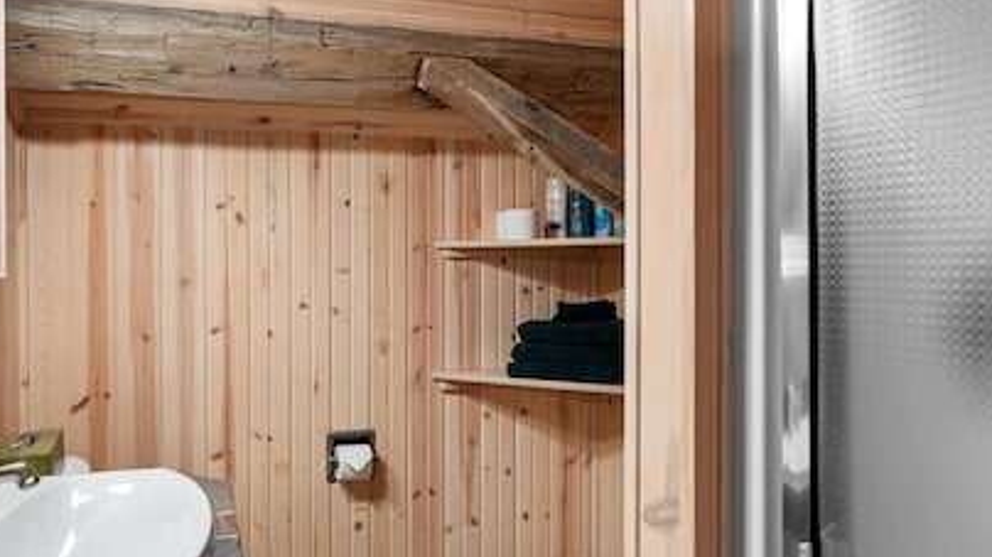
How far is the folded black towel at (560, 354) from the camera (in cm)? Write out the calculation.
Endpoints: (511, 352), (623, 354)
Physical span: about 36.4 cm
Span in the image = sqrt((623 - 511)^2 + (354 - 352)^2) = 112 px
Focal length: about 730 px
Depth = focal length * physical span / span in the image = 730 * 36.4 / 112 = 237.2 cm
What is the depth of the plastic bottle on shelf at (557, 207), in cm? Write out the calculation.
Endpoints: (556, 177), (555, 237)
Physical span: about 20.4 cm
Span in the image = sqrt((556 - 555)^2 + (237 - 177)^2) = 60 px
Depth = focal length * physical span / span in the image = 730 * 20.4 / 60 = 248.2 cm
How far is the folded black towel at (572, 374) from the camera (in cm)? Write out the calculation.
Endpoints: (506, 367), (623, 375)
Physical span: about 37.8 cm
Span in the image = sqrt((623 - 506)^2 + (375 - 367)^2) = 117 px
Depth = focal length * physical span / span in the image = 730 * 37.8 / 117 = 235.8 cm
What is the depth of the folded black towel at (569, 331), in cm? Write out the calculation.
Endpoints: (516, 331), (622, 333)
Physical span: about 34.7 cm
Span in the image = sqrt((622 - 516)^2 + (333 - 331)^2) = 106 px
Depth = focal length * physical span / span in the image = 730 * 34.7 / 106 = 239.0 cm
